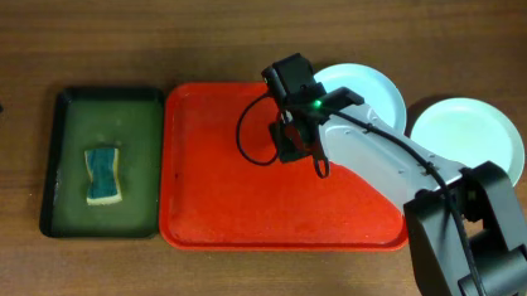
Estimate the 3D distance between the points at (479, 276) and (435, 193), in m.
0.08
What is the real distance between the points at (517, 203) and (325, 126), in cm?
21.7
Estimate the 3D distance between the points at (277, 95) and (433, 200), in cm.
31.5
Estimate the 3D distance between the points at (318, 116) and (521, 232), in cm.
24.5
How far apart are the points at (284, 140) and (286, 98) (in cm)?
11.4
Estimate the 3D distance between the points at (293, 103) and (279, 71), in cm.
4.9
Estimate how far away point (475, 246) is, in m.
0.51
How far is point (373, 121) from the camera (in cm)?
61.8
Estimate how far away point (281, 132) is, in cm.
85.2
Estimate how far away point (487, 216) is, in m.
0.54
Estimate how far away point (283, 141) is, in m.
0.85
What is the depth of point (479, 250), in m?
0.51
